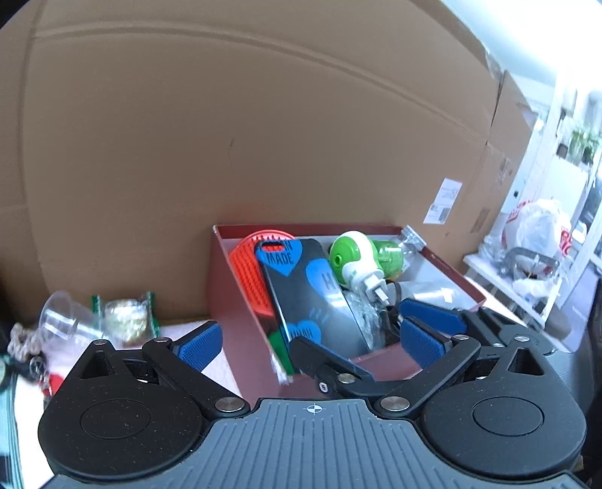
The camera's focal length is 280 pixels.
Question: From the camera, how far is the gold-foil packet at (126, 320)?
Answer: 0.232m

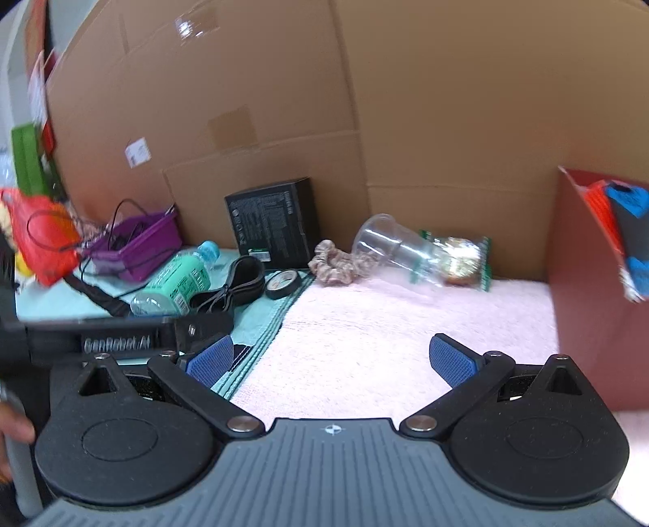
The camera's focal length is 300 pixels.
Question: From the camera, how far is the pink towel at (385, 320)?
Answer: 0.250m

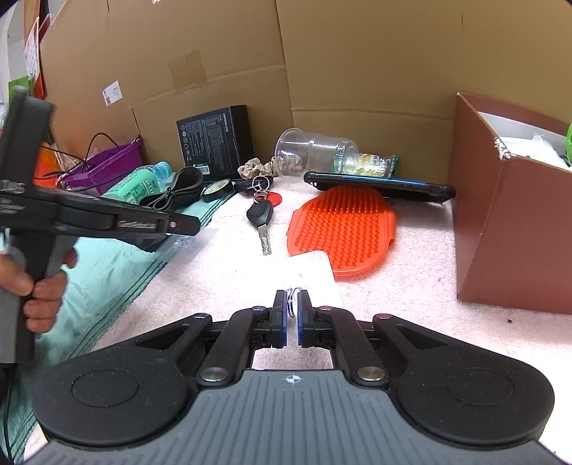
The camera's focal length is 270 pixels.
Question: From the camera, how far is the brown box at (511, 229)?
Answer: 0.102m

